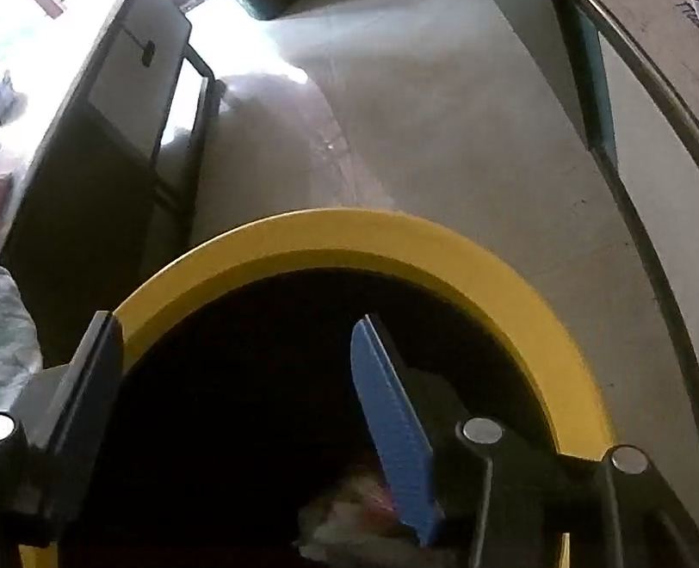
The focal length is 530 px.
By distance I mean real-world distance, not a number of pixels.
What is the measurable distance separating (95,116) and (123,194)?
163mm

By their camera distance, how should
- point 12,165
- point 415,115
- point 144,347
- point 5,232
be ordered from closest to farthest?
1. point 144,347
2. point 5,232
3. point 12,165
4. point 415,115

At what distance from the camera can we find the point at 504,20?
0.977 m

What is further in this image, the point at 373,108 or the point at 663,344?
the point at 373,108

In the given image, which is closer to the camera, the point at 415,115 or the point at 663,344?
the point at 663,344

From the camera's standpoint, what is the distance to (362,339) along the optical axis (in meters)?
0.112

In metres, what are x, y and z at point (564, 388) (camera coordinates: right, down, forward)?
(0.066, 0.033, 0.149)

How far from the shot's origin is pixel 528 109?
848 millimetres

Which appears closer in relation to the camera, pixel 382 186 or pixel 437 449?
pixel 437 449

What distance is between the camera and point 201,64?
1384 millimetres

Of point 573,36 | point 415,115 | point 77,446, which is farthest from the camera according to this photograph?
point 415,115

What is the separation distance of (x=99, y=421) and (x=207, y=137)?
1.302m

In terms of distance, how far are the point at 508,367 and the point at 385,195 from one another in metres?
0.766

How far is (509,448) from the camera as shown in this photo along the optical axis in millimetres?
81

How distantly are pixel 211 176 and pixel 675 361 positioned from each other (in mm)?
1030

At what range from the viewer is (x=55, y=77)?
911 millimetres

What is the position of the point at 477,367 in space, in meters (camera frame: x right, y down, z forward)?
(0.051, 0.033, 0.204)

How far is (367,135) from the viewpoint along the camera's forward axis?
3.345ft

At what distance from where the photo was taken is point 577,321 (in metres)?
0.647

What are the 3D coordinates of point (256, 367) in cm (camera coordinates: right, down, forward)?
(-4.8, 4.6, 27.9)

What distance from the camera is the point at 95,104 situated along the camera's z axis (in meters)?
0.880

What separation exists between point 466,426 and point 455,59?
104.5 cm

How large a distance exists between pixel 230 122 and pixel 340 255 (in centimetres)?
115.6
